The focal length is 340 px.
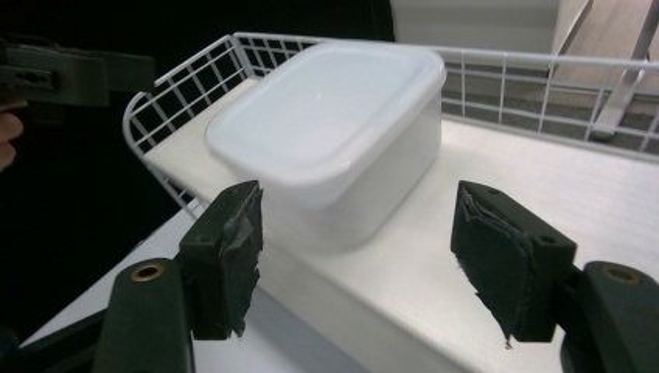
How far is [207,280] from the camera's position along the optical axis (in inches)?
2.86

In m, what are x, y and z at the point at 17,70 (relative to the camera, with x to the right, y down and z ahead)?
(-0.178, -0.066, 0.192)

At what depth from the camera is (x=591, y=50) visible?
4.650ft

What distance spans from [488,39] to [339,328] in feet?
5.277

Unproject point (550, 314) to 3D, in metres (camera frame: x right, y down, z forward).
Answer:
(0.044, 0.026, 0.066)

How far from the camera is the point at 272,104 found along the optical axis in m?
0.279

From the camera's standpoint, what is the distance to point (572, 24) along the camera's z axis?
4.429 feet

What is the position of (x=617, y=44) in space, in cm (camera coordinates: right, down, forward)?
(116.1, -57.0, 134.9)

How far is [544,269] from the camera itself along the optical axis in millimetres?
64

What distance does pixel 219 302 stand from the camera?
7.3cm

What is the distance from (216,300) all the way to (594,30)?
1.864 m

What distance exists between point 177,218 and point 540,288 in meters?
0.577

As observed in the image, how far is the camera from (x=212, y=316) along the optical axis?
0.074 m

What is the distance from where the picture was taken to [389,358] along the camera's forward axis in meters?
0.320

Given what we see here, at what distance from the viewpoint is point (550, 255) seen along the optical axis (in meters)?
0.063

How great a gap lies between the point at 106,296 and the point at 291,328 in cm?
30.3

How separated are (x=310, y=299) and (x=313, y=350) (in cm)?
5.4
